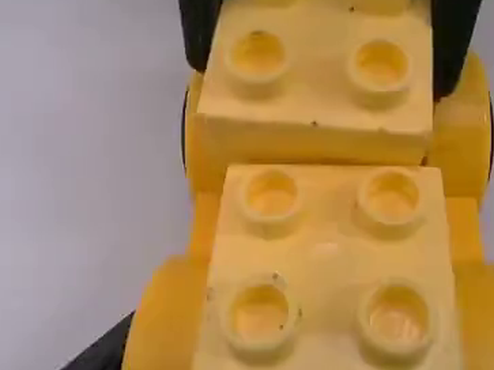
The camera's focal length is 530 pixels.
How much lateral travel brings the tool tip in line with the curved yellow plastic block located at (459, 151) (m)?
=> right by 0.023
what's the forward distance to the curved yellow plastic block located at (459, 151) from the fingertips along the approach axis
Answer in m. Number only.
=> 0.013
